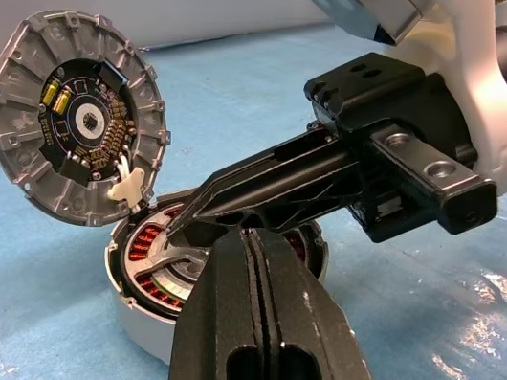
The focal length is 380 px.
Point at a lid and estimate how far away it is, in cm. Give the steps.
Pixel: (79, 135)
Opposite edges: (45, 12), (107, 223)
Span in the image = √((107 - 45)² + (223 - 12)²) = 220 px
Actual span ≈ 8.5 cm
Depth = focal length · actual span / span in the image = 380 · 8.5 / 220 = 14.7 cm
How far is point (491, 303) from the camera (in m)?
0.169
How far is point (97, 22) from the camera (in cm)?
15.5
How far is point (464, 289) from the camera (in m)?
0.176
